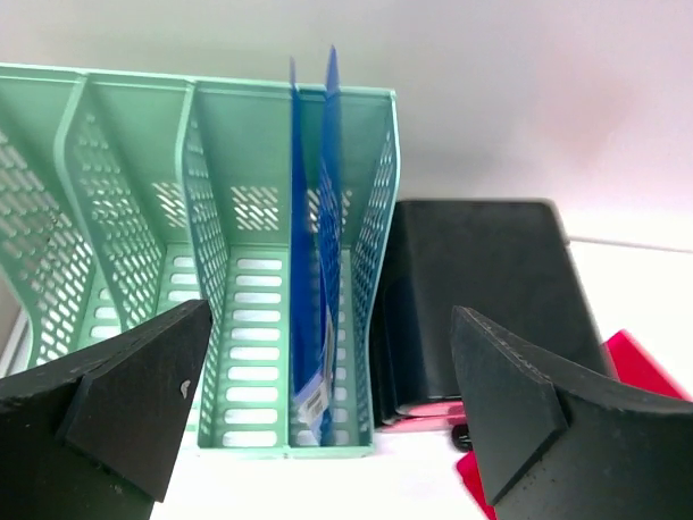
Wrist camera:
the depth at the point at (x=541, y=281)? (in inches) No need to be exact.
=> 16
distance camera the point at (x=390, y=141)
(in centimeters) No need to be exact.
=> 36
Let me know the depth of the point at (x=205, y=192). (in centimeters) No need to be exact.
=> 41
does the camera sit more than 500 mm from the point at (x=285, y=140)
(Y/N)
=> N
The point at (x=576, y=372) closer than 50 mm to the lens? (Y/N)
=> N
